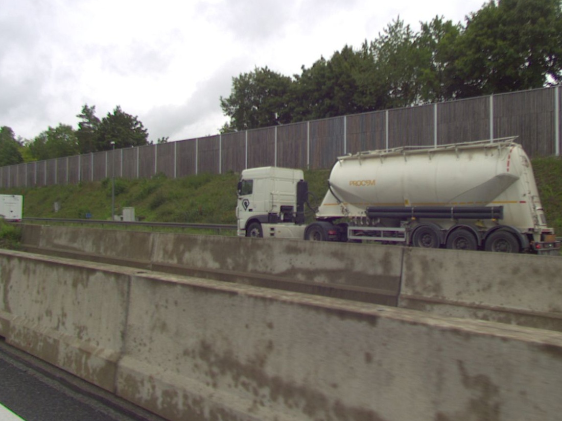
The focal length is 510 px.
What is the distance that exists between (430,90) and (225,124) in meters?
25.8

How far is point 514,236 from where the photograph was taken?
1548cm

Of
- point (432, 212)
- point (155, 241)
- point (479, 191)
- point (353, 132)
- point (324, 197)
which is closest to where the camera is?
point (155, 241)

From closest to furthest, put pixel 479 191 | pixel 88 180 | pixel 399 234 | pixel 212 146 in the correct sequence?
pixel 479 191 → pixel 399 234 → pixel 212 146 → pixel 88 180

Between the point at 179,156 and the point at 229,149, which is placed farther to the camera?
the point at 179,156

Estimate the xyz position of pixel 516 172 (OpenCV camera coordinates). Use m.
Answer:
(7.19, -1.13, 15.28)

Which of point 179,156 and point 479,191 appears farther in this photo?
point 179,156

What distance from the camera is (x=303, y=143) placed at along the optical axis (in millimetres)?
44211

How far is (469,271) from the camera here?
623 cm

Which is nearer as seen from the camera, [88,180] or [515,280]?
[515,280]

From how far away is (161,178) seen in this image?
192 ft

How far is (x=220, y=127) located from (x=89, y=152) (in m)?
29.4

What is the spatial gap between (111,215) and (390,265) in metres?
50.2

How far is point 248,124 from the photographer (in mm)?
59390

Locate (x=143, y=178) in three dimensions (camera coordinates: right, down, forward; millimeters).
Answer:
(-16627, -3775, 62321)

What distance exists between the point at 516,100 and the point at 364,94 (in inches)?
559

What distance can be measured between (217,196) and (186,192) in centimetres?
612

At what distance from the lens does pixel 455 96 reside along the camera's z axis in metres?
38.7

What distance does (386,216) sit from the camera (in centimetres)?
1863

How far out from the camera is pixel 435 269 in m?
6.54

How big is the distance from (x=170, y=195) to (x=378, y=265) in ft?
147

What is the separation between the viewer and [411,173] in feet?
58.2

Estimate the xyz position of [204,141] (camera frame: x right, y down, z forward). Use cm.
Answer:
(-818, -716, 5425)
